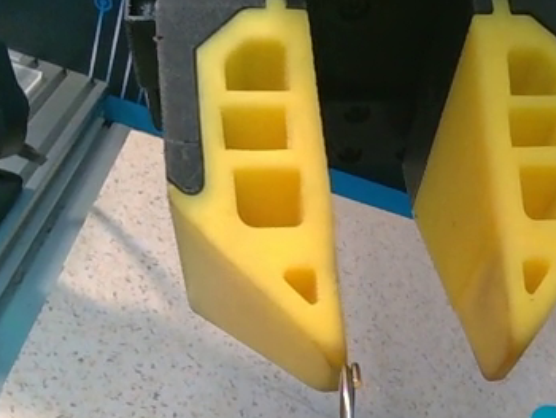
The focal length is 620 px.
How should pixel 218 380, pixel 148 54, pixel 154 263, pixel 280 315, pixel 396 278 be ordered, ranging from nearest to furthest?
1. pixel 280 315
2. pixel 148 54
3. pixel 218 380
4. pixel 154 263
5. pixel 396 278

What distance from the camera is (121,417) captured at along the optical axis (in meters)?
0.381

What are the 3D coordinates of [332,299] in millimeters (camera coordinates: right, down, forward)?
(9, 14, 95)

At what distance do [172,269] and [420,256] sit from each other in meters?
0.269

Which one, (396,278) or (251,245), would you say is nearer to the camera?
(251,245)

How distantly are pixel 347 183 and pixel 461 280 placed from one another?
60.2cm

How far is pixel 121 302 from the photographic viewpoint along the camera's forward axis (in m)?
0.456

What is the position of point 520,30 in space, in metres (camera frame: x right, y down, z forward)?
(0.046, -0.033, 0.114)

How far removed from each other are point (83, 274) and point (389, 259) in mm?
293

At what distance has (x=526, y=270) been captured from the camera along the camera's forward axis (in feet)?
0.326

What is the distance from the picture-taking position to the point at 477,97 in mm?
112

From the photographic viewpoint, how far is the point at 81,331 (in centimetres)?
42.3

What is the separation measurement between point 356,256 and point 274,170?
509 mm

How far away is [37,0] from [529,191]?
0.657 metres

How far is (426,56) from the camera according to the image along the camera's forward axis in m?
0.144

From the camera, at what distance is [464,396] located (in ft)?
1.607

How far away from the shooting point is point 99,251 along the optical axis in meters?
0.491

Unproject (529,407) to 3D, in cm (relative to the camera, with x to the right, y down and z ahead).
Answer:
(21.5, 17.0, 50.3)

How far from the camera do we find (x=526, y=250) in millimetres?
99

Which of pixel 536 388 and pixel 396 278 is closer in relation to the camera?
pixel 536 388

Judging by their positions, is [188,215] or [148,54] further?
[148,54]

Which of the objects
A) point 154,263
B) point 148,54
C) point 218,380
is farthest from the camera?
point 154,263

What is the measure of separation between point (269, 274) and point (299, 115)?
0.091 ft
